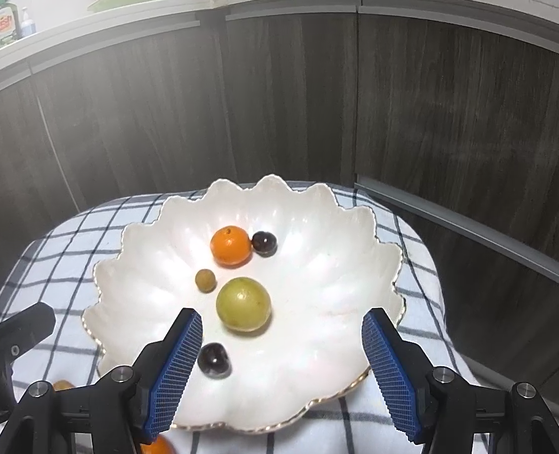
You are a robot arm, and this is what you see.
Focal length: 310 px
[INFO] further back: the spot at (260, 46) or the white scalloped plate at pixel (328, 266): the spot at (260, 46)
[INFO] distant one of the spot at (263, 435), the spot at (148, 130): the spot at (148, 130)
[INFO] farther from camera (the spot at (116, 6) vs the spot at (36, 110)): the spot at (116, 6)
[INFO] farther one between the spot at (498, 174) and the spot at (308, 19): the spot at (308, 19)
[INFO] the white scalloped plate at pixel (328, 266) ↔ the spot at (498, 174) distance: 313 mm
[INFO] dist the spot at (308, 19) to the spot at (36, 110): 536 mm
